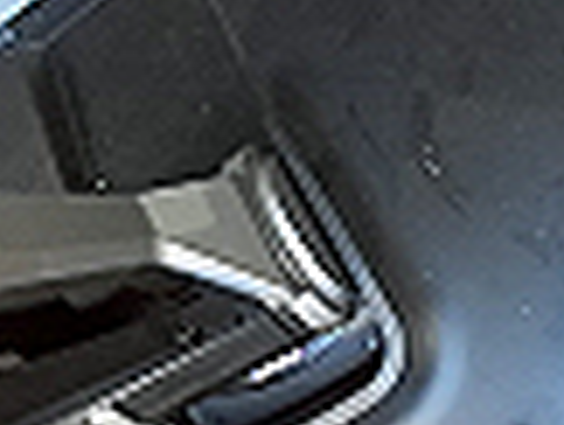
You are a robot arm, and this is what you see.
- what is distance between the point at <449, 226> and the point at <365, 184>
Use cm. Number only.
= 6.1
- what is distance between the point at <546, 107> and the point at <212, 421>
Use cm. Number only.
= 32.7
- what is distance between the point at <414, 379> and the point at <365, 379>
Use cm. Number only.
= 3.1
